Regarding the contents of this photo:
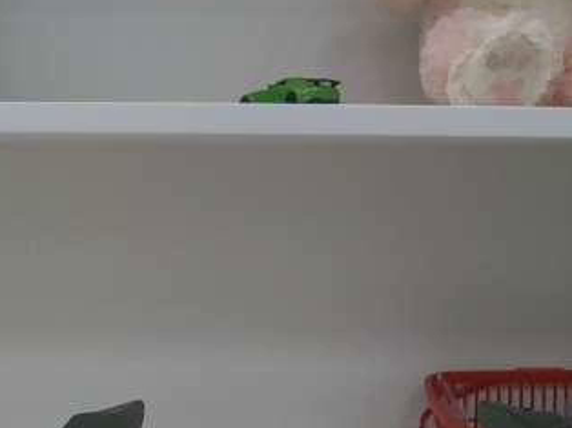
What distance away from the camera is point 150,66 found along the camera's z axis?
661mm

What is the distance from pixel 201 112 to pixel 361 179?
27.6 centimetres

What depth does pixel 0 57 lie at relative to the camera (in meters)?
0.655

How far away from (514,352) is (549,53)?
33.4 centimetres

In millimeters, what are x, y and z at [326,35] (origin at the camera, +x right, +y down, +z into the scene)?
(37, -163, 666)

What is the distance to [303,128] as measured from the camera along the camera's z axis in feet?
1.417

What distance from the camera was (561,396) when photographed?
68.4cm

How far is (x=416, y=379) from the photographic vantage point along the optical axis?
692 mm

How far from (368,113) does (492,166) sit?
11.36 inches

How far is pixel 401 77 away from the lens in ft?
2.200

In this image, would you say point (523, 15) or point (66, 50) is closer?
point (523, 15)

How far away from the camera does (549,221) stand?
68.7 centimetres

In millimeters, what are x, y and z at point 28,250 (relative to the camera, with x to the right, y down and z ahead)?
(-241, 34, 667)

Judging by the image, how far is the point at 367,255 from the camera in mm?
681

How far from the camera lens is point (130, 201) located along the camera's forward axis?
66.8 centimetres

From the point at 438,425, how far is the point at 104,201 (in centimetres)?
35.7

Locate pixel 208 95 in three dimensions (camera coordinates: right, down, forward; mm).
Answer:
(-71, -108, 662)

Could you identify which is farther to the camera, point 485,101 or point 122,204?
point 122,204

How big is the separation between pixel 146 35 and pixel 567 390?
20.41 inches

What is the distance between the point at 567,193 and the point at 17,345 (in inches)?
21.31
